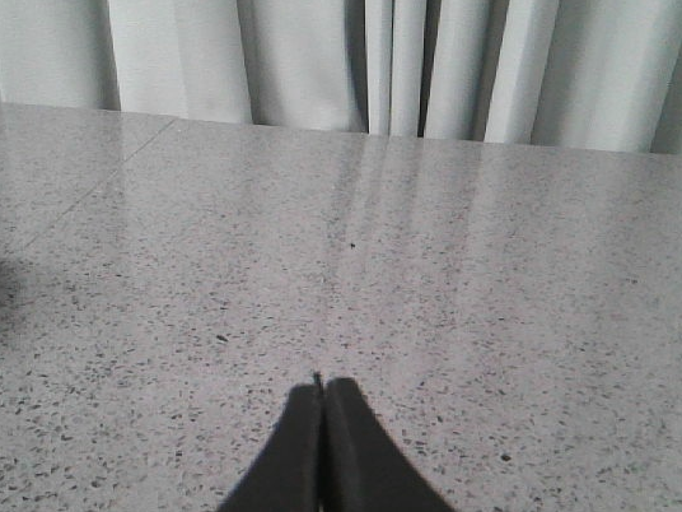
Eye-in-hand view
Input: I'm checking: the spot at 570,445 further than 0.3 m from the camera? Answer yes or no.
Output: no
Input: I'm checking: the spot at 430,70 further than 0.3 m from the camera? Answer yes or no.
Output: yes
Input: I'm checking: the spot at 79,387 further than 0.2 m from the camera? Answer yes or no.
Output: yes
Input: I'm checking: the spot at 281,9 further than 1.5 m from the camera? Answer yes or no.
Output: no
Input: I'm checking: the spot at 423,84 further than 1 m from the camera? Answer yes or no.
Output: no
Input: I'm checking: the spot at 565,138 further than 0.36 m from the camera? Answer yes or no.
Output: yes
